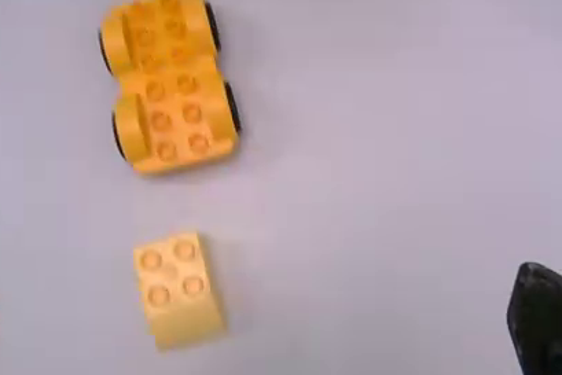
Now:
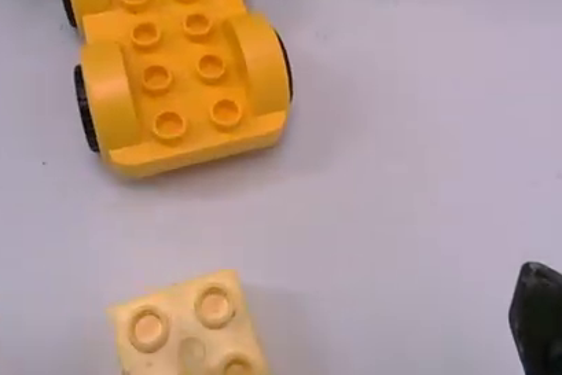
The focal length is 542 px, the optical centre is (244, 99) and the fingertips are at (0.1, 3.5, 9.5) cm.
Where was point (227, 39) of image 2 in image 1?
[200, 93]
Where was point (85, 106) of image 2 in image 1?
[117, 137]
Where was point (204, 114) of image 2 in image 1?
[185, 143]
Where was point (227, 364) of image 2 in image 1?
[189, 279]
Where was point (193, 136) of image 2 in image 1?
[178, 156]
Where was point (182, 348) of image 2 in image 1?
[167, 270]
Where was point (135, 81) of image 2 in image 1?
[146, 121]
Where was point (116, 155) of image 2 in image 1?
[136, 165]
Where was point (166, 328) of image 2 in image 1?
[160, 259]
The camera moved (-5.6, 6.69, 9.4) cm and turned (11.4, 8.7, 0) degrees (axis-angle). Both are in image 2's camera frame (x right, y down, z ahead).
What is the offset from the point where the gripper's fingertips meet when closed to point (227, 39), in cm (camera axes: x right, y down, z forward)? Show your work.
In image 1: (200, 93)
Lens distortion: small
Corrected for the turn = (200, 93) rotated by (-11.4, -8.7, 0) degrees = (114, 203)
Disparity in y = 203 - 39 = 164 px
Pixels from centre = 203 - 99 = 104 px
Depth = (focal length * move down - pixels from centre * move ahead) / disparity = (542 * 6.69 - 104 * 9.4) / 164 = (3625.98 - 977.6) / 164 = 2648.38 / 164 = 16.1 cm
Right of the camera = (x - centre x) * depth / focal length = (227 - 244) * 16.1 / 542 = -0.5 cm
Down from the camera = (y - centre y) * depth / focal length = (39 - 99) * 16.1 / 542 = -1.8 cm
Offset = (right, down, depth) - fingertips = (-0.5, -1.8, 16.1) - (0.1, 3.5, 9.5) = (-0.6, -5.3, 6.6) cm
Is that point where the fingertips would close? no
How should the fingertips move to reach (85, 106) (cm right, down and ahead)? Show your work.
In image 1: (117, 137)
Lens distortion: small
Corrected for the turn = (117, 137) rotated by (-11.4, -8.7, 0) degrees = (20, 253)
Disparity in y = 253 - 106 = 147 px
Pixels from centre = 253 - 99 = 154 px
Depth = (focal length * move down - pixels from centre * move ahead) / disparity = (542 * 6.69 - 154 * 9.4) / 147 = (3625.98 - 1447.6) / 147 = 2178.38 / 147 = 14.8 cm
Right of the camera = (x - centre x) * depth / focal length = (85 - 244) * 14.8 / 542 = -4.3 cm
Down from the camera = (y - centre y) * depth / focal length = (106 - 99) * 14.8 / 542 = 0.2 cm
Offset = (right, down, depth) - fingertips = (-4.3, 0.2, 14.8) - (0.1, 3.5, 9.5) = (-4.4, -3.3, 5.3) cm
Is that point where the fingertips would close? no
